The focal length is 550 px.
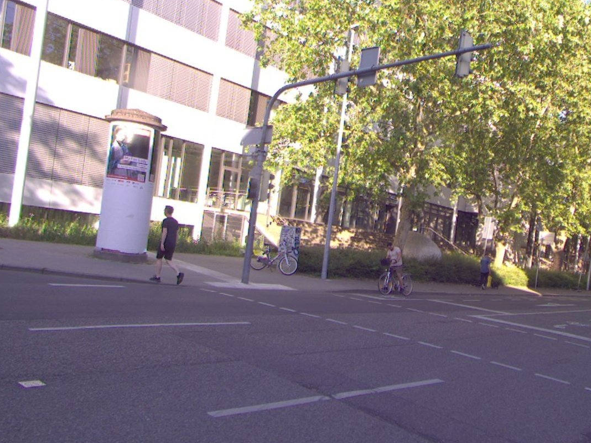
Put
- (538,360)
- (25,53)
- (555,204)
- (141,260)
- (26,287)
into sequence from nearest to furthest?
1. (538,360)
2. (26,287)
3. (141,260)
4. (25,53)
5. (555,204)

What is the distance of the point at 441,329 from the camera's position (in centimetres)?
1040

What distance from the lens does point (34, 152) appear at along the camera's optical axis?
83.5ft

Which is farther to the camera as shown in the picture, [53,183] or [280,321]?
[53,183]

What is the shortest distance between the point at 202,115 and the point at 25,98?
8.47 meters

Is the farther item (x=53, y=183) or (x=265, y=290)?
(x=53, y=183)

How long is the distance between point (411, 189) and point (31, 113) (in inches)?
572

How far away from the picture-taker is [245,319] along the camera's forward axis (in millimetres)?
9277

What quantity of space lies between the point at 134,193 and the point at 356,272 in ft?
27.8

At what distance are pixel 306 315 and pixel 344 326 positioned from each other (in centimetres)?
106

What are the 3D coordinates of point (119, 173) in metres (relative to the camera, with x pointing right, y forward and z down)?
(-4.82, 16.31, -1.26)

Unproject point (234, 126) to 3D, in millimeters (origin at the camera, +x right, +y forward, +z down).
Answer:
(-3283, 32089, -5158)

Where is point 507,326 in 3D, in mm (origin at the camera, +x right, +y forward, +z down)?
(4894, 12006, 2349)

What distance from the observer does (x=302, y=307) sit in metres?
11.6

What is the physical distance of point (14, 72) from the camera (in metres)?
24.6

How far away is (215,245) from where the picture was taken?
24.7 meters

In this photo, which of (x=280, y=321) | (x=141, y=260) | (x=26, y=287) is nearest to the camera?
(x=280, y=321)

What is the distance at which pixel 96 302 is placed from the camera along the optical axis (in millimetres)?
9327

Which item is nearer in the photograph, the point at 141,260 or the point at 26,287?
the point at 26,287

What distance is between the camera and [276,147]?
22374 millimetres

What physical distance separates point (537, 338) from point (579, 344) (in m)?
0.85

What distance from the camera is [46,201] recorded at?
25763 mm

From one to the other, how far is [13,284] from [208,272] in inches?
260
